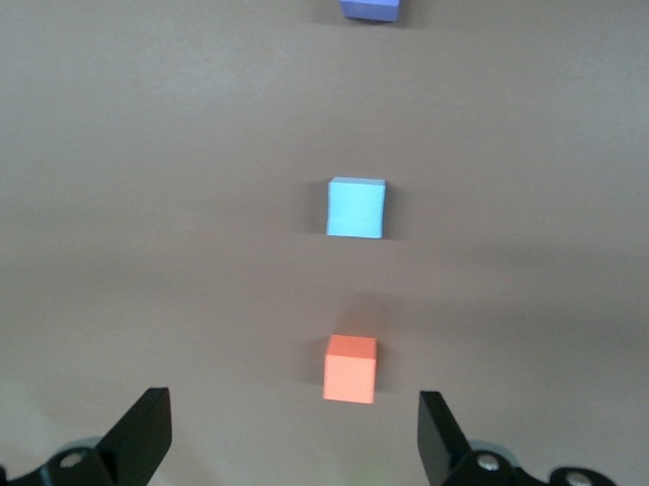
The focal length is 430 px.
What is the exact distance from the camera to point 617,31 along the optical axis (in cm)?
45.2

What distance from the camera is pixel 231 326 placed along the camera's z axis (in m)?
0.595

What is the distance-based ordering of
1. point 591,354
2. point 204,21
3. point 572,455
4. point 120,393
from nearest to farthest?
point 204,21
point 591,354
point 572,455
point 120,393

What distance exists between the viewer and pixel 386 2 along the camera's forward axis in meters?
0.422

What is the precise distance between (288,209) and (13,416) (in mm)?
577

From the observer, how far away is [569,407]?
0.564 meters

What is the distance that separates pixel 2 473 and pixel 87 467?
0.096ft

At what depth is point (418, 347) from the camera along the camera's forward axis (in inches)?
22.42

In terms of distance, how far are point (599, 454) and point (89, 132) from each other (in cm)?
81.4

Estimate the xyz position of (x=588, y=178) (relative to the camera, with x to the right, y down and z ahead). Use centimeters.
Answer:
(30.9, -7.5, 49.2)

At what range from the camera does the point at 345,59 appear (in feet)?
1.617

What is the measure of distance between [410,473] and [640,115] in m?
0.556

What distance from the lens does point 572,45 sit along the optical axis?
461mm

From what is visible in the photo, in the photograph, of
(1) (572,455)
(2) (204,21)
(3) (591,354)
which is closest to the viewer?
(2) (204,21)

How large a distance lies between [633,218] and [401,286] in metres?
0.286

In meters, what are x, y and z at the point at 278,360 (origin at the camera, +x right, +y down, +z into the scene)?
(-0.065, 0.167, 0.600)

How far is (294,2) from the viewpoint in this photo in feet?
1.589

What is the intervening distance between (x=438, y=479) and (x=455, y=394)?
497mm

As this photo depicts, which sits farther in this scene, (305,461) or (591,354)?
(305,461)

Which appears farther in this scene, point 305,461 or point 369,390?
point 305,461

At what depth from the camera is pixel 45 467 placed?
0.351ft

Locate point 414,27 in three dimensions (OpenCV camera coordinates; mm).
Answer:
(101, -243, 476)

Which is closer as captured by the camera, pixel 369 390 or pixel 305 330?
pixel 369 390
